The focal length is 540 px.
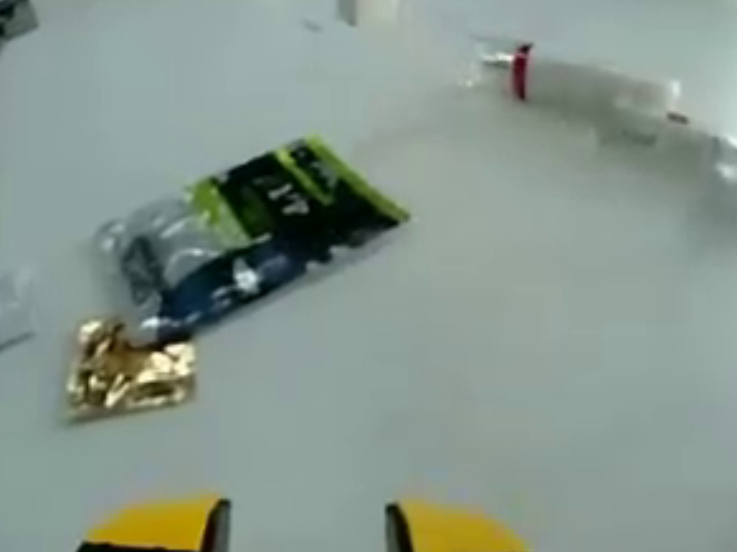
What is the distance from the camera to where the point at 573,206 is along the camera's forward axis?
292 mm

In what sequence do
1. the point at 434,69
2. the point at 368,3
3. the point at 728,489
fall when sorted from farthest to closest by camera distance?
the point at 434,69
the point at 368,3
the point at 728,489

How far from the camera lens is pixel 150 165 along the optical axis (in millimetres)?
358

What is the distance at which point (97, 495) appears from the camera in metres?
0.184

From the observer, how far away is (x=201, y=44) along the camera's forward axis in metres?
0.555

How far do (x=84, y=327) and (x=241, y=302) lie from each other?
0.085 metres

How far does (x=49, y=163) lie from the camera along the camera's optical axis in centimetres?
38.5

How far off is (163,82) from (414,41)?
9.92 inches

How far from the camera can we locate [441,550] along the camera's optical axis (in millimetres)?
87

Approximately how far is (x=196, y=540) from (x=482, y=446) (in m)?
0.135

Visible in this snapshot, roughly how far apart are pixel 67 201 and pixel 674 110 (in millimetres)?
441

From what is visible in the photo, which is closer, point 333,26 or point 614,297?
point 614,297

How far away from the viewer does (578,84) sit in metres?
0.354

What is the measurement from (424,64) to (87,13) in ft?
2.447

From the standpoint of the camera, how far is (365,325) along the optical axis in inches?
9.49

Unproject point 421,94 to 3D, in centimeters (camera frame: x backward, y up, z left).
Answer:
(-40.3, 14.1, -4.4)

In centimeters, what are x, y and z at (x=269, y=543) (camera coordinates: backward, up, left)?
(-17.1, -9.5, 3.3)

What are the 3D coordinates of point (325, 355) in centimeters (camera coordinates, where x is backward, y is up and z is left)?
(-23.1, -3.5, 1.8)

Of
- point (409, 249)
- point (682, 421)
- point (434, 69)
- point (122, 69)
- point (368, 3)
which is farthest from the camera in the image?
point (122, 69)

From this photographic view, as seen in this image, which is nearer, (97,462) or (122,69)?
(97,462)

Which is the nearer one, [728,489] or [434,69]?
[728,489]

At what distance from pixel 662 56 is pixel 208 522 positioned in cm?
56.5

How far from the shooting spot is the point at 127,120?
1.391 ft
